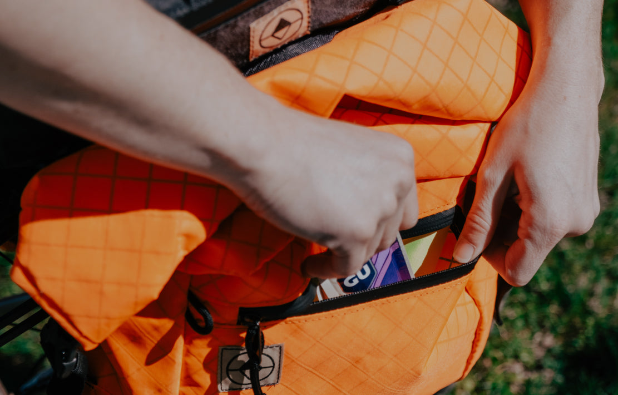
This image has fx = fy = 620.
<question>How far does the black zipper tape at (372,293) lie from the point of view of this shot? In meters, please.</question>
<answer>around 0.393 meters</answer>
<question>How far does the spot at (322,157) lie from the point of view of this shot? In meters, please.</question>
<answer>around 0.289 meters</answer>
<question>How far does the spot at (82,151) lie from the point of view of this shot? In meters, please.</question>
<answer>around 0.316 meters</answer>
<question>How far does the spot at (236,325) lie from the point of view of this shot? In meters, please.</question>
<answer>around 0.382 meters</answer>
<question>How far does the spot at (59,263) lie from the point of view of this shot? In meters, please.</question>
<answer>around 0.308 meters</answer>
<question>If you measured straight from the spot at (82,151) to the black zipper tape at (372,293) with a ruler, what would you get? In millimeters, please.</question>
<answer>around 193 millimeters</answer>
